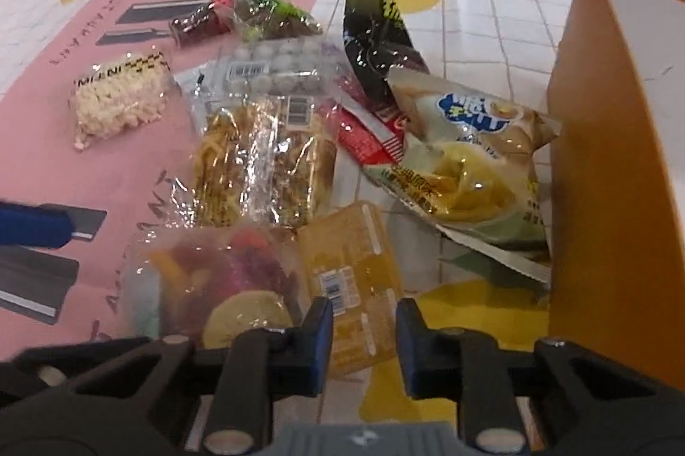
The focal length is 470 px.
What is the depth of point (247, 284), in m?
0.167
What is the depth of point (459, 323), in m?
0.214
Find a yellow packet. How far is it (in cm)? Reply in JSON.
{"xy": [350, 267], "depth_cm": 18.9}
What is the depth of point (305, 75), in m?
0.293
